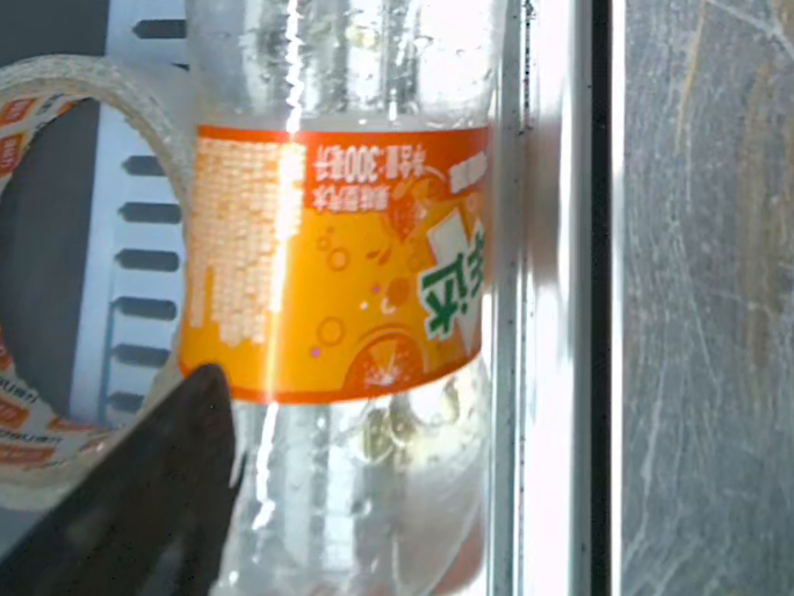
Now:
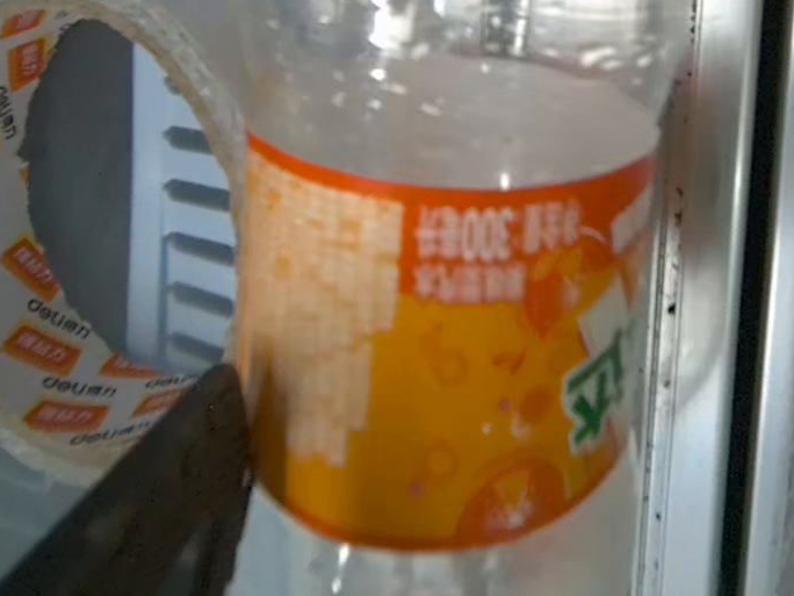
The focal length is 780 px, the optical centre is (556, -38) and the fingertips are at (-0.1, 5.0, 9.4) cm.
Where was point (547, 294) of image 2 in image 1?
[404, 210]
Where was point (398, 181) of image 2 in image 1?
[303, 131]
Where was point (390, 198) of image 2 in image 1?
[298, 142]
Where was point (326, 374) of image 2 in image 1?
[252, 276]
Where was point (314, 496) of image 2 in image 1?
[243, 372]
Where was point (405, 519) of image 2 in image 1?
[307, 378]
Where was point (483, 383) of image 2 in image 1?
[361, 271]
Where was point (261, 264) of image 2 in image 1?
[207, 214]
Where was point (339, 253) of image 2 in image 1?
[263, 186]
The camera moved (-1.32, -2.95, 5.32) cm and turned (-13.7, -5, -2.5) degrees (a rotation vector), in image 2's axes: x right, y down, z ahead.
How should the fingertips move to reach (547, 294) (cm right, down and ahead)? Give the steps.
Match in image 1: (404, 210)
Lens distortion: small
With the camera's turn undone = (404, 210) rotated by (13.7, 5, 2.5) degrees = (473, 9)
Parallax in y = 9 − 294 = -285 px
Pixels from centre = 9 − (-38) = 47 px
Depth = (focal length × move down − pixels from centre × move ahead) / parallax = (780 × (-2.95) − 47 × 5.32) / (-285) = (-2301 − 250.04) / (-285) = -2551.04 / (-285) = 9.0 cm
Right of the camera ≈ -0.1 cm
Down from the camera ≈ 3.6 cm
From the fingertips = (right, down, depth) − fingertips = (-0.1, 3.6, 9.0) − (-0.1, 5.0, 9.4) = (0.0, -1.4, -0.4) cm
If I closed now, would that point be between the fingertips? maybe
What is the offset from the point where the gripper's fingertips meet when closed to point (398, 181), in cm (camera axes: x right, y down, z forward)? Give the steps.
Match in image 1: (303, 131)
Lens distortion: small
With the camera's turn undone = (303, 131) rotated by (13.7, 5, 2.5) degrees = (378, -69)
Parallax in y = -69 − 181 = -250 px
Pixels from centre = -69 − (-38) = -31 px
Depth = (focal length × move down − pixels from centre × move ahead) / parallax = (780 × (-2.95) − (-31) × 5.32) / (-250) = (-2301 − (-164.92)) / (-250) = -2136.08 / (-250) = 8.5 cm
Right of the camera = (x − centre x) × depth / focal length = (398 − 556) × 8.5 / 780 = -1.7 cm
Down from the camera = (y − centre y) × depth / focal length = (181 − (-38)) × 8.5 / 780 = 2.4 cm
From the fingertips = (right, down, depth) − fingertips = (-1.7, 2.4, 8.5) − (-0.1, 5.0, 9.4) = (-1.6, -2.6, -0.9) cm
If I closed now, would that point be between the fingertips? no
